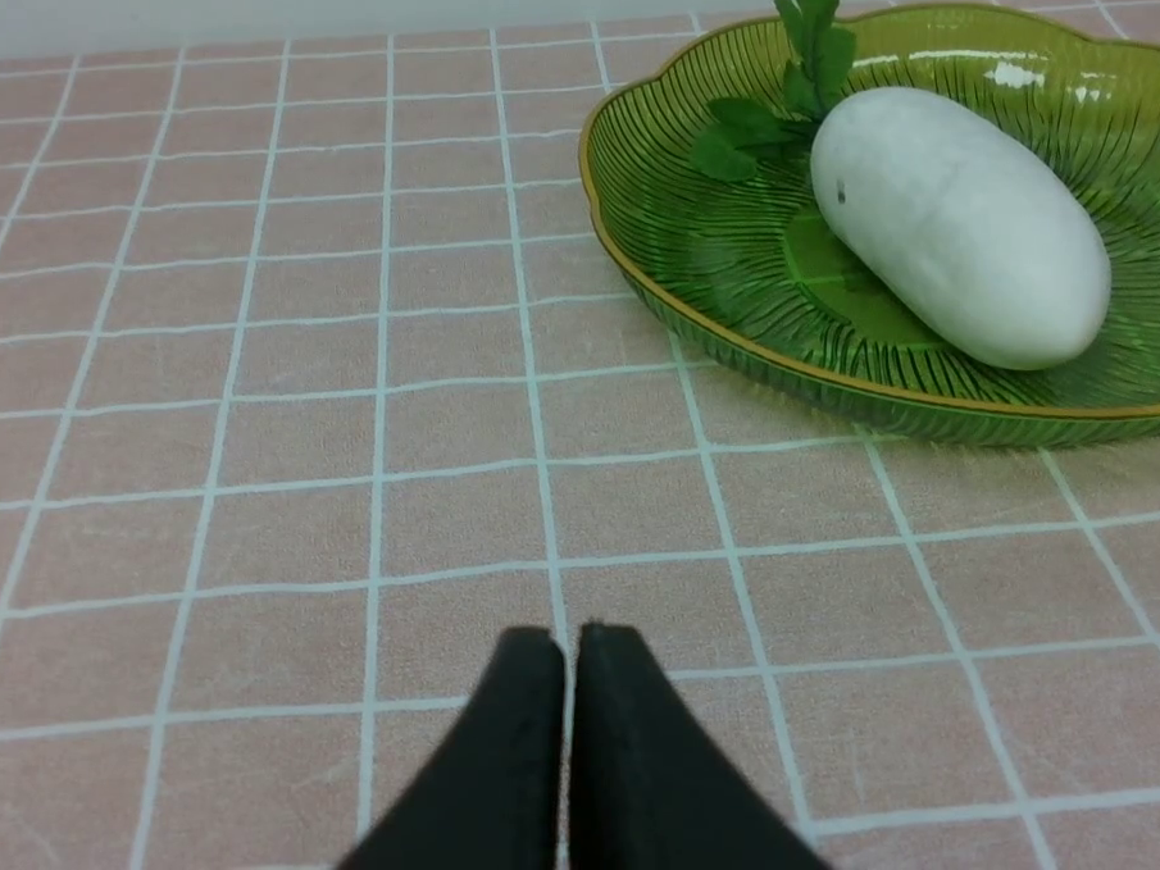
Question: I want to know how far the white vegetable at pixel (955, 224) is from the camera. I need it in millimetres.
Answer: 344 mm from the camera.

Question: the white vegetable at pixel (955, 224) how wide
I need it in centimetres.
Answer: Best guess: 5.9 cm.

